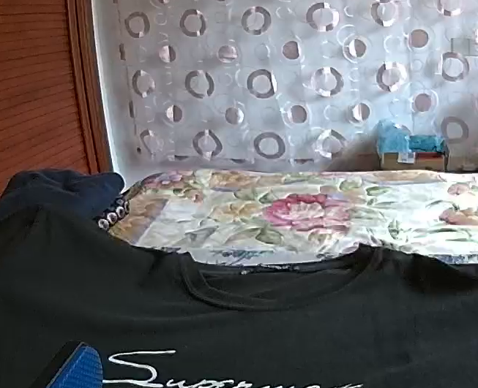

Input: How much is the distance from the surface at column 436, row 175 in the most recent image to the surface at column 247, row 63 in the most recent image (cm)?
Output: 107
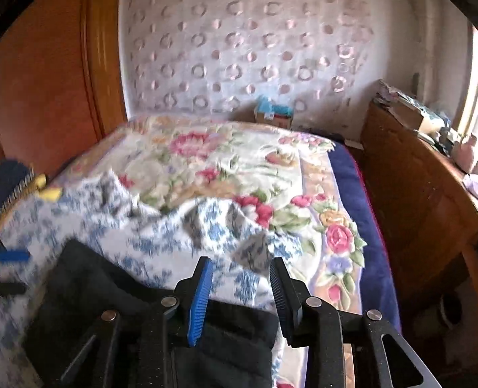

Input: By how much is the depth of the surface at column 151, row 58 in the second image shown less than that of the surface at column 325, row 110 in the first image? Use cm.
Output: 58
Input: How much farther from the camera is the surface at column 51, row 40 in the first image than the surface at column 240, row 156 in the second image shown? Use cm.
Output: 23
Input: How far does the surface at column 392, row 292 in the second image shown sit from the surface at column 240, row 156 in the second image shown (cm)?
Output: 83
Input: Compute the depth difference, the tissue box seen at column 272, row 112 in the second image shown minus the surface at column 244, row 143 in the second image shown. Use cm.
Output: 53
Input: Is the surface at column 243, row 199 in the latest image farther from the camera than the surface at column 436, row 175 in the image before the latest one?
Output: no
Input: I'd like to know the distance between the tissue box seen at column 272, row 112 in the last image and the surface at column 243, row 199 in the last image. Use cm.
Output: 115
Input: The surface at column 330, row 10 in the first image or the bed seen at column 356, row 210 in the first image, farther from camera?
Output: surface at column 330, row 10 in the first image
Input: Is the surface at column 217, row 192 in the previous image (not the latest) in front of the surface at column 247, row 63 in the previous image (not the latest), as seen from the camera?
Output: yes
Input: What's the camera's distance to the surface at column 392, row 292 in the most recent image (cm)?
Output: 44
